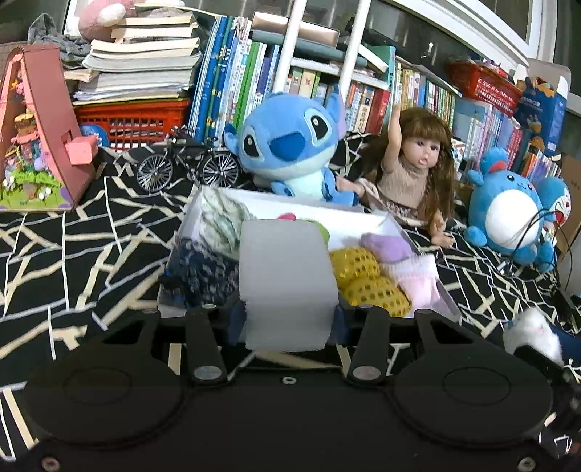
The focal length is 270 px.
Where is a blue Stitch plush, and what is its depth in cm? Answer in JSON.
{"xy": [287, 145], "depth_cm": 34.6}
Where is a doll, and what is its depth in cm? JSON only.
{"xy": [410, 171], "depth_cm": 44.9}
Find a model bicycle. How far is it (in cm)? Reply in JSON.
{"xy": [185, 163], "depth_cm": 41.6}
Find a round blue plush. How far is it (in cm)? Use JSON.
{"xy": [508, 214], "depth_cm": 43.1}
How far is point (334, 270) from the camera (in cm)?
28.5
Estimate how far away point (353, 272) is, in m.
0.277
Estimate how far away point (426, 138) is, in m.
0.398
